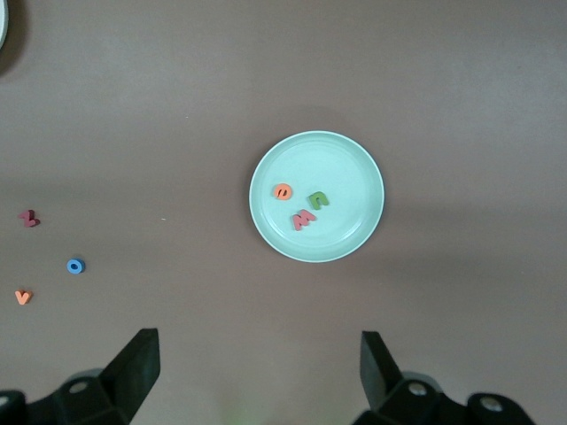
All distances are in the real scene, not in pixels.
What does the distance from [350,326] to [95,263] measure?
0.44 m

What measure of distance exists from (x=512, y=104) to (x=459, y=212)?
171 mm

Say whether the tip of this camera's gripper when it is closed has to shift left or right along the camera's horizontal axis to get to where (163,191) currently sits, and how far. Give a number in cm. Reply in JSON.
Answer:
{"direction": "left", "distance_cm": 18.0}

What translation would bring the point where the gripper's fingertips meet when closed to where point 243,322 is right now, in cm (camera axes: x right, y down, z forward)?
(-6.2, 12.7, 42.4)

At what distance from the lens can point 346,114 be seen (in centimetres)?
50.0

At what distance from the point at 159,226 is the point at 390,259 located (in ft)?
1.23

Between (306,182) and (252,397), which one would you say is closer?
(306,182)

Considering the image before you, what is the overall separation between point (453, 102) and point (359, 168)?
0.16 metres

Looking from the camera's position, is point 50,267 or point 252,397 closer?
point 50,267

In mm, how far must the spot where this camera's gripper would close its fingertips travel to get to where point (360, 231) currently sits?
383

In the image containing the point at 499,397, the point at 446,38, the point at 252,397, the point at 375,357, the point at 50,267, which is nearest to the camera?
the point at 499,397

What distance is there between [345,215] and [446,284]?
0.21 metres

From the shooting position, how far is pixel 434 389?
0.10 m

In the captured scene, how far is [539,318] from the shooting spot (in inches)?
22.47

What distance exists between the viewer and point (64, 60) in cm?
48.9

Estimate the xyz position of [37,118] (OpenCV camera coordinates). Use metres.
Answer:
(-0.373, -0.144, 0.510)

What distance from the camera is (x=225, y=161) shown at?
1.707 ft

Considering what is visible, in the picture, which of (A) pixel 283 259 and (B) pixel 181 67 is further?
(A) pixel 283 259

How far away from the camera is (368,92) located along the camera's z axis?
0.49m

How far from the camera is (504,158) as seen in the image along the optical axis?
509 millimetres

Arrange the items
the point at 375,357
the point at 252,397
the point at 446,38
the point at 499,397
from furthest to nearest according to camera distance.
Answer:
the point at 252,397 → the point at 446,38 → the point at 375,357 → the point at 499,397

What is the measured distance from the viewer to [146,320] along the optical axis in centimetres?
59.1

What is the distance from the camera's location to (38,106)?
0.51 metres

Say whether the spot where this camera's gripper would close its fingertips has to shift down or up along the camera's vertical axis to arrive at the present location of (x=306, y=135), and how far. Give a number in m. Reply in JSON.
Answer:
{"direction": "up", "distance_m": 0.171}

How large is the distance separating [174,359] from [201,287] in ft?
0.50

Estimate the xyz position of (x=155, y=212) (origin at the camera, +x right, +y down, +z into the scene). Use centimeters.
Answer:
(-20.6, -0.2, 54.3)

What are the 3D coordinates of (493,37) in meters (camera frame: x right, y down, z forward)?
(0.288, -0.244, 0.470)
